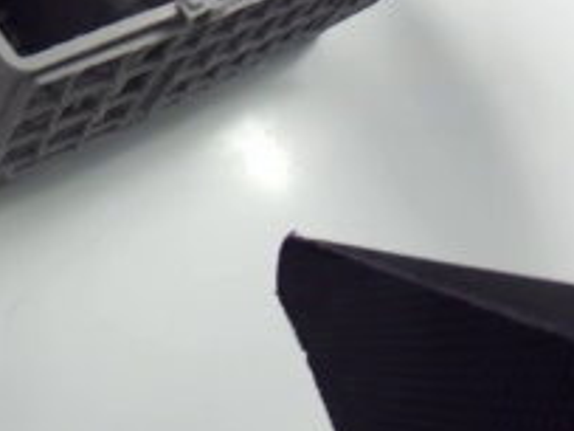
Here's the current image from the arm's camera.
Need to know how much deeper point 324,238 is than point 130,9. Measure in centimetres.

13.3 cm

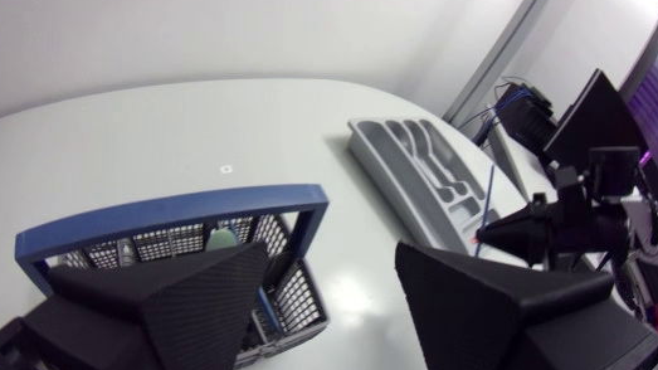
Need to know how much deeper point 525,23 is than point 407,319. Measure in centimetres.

22.4 cm

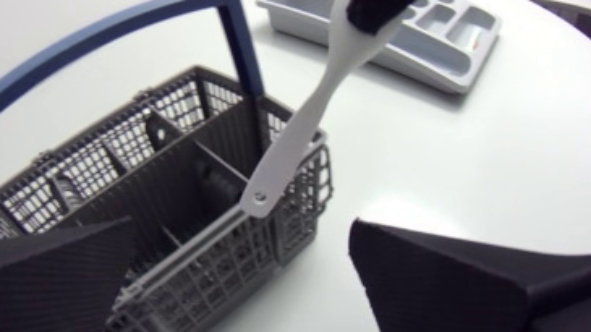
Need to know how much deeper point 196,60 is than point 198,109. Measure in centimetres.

20.3 cm

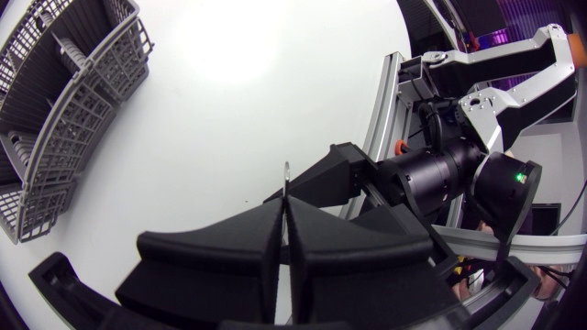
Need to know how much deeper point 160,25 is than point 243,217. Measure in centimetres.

12.8 cm

